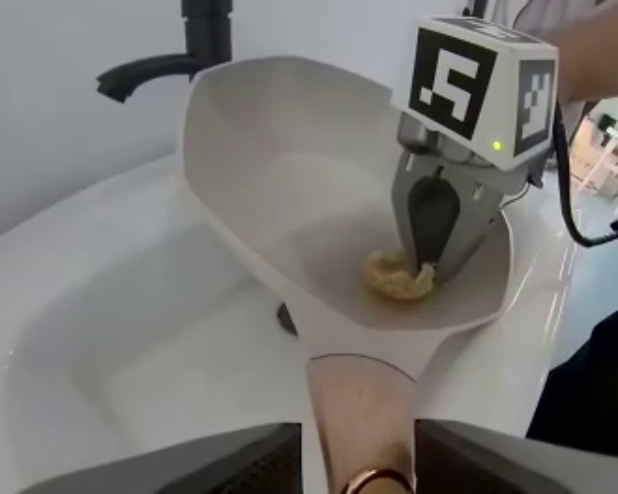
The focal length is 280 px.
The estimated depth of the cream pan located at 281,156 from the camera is 32.0 cm.
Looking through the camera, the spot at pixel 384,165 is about 33.3 cm away.
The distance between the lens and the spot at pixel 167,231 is 25.8 cm.
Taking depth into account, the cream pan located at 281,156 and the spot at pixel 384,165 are 12.3 cm apart.
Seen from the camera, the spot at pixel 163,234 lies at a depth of 25.4 cm.
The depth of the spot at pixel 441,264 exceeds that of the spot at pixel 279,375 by 3.6 cm.
